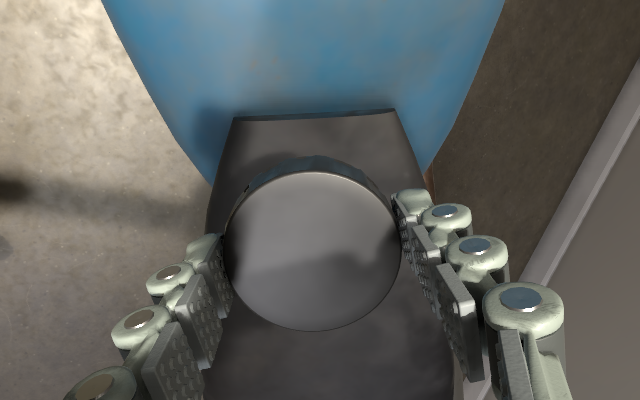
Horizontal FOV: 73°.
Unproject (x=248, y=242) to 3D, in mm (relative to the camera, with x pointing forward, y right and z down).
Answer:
(148, -24, 14)

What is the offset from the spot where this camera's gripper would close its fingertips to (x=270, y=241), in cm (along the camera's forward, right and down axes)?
(0.0, -1.4, -0.7)

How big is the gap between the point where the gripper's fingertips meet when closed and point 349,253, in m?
0.013

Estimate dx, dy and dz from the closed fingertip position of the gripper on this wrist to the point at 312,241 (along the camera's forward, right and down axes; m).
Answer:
(0.000, 0.000, -0.007)

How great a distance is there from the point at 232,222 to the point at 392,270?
0.058 meters

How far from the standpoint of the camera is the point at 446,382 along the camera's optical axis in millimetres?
405

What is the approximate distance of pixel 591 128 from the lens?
151.8 centimetres

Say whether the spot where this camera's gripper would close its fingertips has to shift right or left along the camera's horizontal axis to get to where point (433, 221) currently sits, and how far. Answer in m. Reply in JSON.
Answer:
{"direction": "right", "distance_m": 0.036}

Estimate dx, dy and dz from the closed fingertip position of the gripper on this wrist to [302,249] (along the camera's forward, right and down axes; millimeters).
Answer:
(1, -4, -4)

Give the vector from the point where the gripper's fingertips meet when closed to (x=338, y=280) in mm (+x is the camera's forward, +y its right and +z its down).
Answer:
(5, 9, 8)

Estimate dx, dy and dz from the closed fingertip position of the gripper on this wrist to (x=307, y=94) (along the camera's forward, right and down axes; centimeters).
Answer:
(11.0, -0.5, -8.3)

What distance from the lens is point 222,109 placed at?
26.7 centimetres

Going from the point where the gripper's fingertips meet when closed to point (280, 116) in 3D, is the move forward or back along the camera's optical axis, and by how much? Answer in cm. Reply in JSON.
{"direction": "forward", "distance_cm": 11.3}

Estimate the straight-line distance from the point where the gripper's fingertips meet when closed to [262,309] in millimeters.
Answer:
27

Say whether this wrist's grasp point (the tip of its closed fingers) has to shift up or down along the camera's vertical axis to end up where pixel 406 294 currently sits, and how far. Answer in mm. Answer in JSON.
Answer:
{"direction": "down", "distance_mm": 54}

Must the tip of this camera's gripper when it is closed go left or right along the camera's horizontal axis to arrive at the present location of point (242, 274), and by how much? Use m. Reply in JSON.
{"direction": "left", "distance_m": 0.025}

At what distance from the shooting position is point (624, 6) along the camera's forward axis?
4.587 feet

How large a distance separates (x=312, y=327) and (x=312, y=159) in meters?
0.061

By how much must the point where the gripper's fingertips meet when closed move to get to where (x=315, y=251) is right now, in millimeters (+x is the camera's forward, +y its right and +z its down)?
(1, 1, -3)

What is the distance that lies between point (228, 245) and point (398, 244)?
58 millimetres
